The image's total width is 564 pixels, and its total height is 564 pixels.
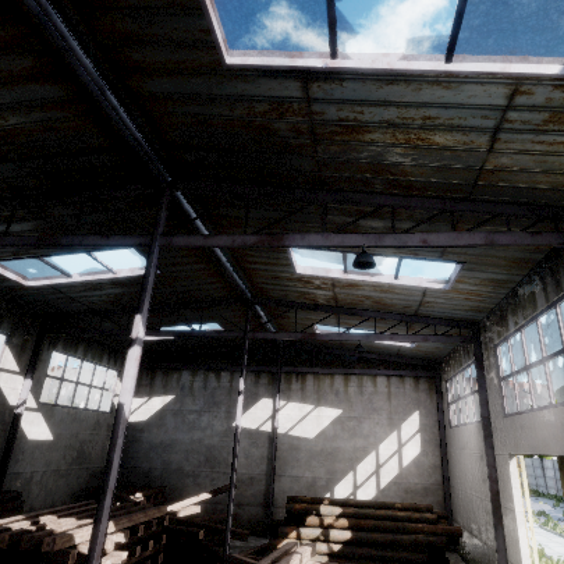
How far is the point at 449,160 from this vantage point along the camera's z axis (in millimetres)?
7010

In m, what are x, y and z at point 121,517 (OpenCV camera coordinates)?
(-3.91, 5.72, 11.77)

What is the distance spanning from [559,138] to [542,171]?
86cm

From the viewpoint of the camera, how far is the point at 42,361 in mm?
17771

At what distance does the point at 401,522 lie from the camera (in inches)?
657

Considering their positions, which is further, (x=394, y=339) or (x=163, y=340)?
(x=163, y=340)

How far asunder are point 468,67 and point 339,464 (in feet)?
65.1

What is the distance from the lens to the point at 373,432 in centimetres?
2188

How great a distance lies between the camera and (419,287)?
12798 mm

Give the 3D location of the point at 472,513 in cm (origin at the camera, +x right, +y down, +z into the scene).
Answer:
(691, 822, 1658)

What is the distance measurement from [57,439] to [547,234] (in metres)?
19.1

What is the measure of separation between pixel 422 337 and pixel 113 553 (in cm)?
1055

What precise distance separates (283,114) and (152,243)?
3645 mm

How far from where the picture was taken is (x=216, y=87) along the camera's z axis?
632 centimetres

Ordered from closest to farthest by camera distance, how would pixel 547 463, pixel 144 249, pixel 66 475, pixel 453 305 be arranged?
pixel 144 249 < pixel 453 305 < pixel 66 475 < pixel 547 463

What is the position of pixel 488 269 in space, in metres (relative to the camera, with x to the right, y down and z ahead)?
(5.11, -0.35, 10.81)

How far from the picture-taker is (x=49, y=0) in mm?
5368

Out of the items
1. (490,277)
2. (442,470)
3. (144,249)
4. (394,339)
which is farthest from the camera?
(442,470)

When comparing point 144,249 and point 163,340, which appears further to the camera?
point 163,340

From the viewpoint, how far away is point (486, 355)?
561 inches

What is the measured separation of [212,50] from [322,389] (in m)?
19.4

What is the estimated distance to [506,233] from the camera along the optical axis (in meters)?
7.69
